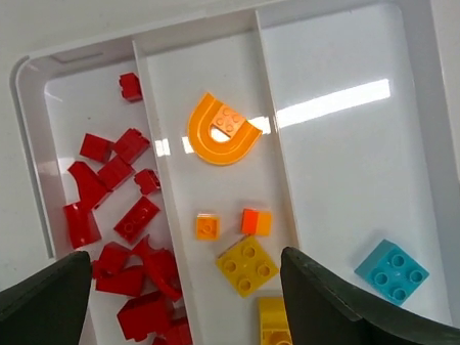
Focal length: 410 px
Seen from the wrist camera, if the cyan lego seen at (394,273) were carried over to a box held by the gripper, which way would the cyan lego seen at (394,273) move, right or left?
Left
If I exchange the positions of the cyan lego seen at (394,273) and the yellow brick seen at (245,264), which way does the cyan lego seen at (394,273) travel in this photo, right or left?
Left
